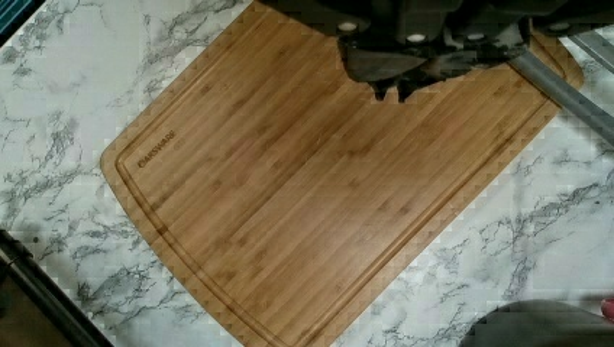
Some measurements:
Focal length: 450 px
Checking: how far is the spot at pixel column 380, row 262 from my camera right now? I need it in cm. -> 41.3 centimeters
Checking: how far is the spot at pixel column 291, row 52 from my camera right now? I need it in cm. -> 44.6 centimeters
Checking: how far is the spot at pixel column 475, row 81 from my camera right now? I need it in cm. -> 42.6 centimeters
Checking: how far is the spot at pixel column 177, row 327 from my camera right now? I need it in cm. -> 42.5 centimeters
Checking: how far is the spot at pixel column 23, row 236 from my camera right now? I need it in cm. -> 45.0 centimeters
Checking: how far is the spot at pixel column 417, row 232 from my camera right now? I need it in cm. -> 41.4 centimeters
